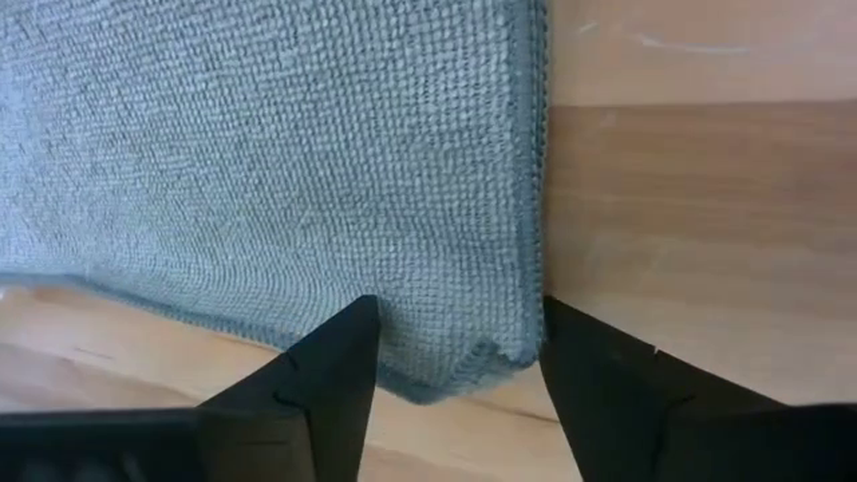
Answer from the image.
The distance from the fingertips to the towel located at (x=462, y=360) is 14 millimetres.
